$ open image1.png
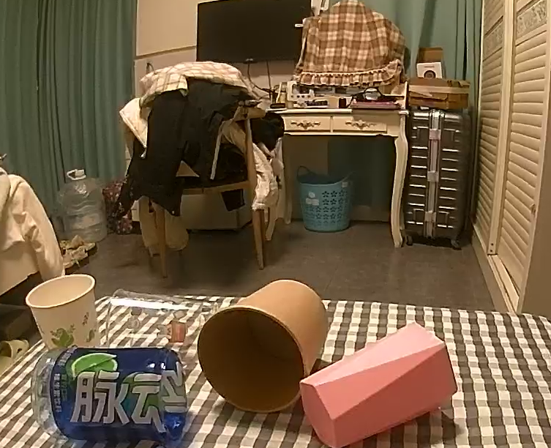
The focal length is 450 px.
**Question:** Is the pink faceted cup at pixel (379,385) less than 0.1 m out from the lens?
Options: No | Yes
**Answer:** No

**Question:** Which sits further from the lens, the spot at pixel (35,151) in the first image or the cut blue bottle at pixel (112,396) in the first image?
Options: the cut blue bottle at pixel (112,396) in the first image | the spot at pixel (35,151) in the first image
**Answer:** the spot at pixel (35,151) in the first image

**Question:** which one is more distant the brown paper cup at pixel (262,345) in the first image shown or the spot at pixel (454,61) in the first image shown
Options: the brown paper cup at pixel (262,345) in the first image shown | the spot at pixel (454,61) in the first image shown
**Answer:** the spot at pixel (454,61) in the first image shown

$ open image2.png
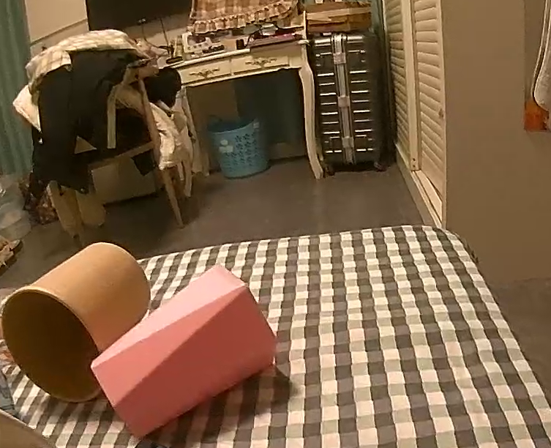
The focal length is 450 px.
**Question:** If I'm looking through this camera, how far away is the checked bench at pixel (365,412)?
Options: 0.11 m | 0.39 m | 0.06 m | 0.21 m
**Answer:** 0.21 m

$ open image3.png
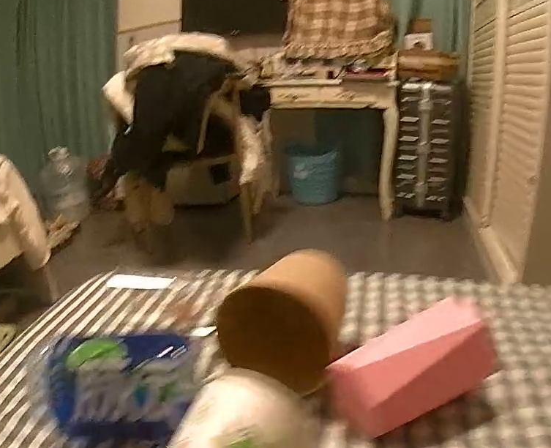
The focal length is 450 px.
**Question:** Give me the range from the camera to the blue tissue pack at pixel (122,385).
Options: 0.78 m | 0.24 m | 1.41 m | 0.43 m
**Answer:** 0.24 m

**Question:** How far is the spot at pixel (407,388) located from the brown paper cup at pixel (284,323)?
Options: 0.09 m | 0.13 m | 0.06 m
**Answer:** 0.13 m

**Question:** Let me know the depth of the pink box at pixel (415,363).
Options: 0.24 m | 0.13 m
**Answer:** 0.24 m

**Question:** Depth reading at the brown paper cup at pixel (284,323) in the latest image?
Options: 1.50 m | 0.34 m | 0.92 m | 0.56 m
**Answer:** 0.34 m

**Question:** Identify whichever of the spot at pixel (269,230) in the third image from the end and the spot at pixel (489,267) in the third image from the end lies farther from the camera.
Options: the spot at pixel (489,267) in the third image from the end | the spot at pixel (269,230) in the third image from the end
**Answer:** the spot at pixel (269,230) in the third image from the end

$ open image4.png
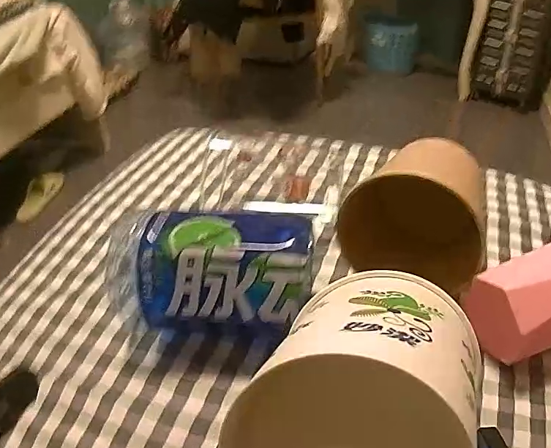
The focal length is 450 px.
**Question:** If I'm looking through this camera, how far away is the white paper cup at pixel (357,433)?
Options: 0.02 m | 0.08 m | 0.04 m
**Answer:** 0.08 m

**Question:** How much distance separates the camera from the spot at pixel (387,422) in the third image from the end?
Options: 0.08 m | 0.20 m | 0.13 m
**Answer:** 0.20 m

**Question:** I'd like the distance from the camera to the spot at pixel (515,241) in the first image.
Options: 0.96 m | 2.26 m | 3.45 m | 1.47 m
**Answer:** 1.47 m

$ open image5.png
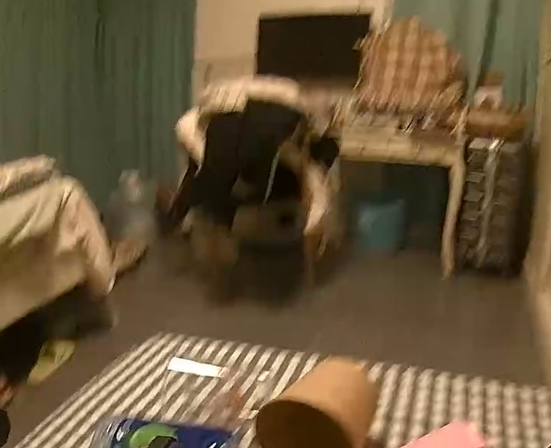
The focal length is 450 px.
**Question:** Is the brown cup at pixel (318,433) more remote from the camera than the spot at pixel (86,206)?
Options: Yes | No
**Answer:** No

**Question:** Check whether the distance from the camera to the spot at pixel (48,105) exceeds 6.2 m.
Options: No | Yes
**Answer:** No

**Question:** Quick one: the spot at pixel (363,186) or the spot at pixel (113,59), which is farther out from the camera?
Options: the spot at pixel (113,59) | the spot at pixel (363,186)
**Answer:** the spot at pixel (113,59)

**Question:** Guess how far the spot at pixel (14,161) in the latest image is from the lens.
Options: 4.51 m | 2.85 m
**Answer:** 2.85 m

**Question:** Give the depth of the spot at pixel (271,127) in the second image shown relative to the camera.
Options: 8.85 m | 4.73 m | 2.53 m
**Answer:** 2.53 m

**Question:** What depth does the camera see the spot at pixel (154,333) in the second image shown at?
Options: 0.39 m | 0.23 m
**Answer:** 0.23 m

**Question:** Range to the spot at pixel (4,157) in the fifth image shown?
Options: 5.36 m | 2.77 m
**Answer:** 2.77 m

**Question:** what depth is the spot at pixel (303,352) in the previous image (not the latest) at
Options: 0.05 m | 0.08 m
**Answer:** 0.08 m

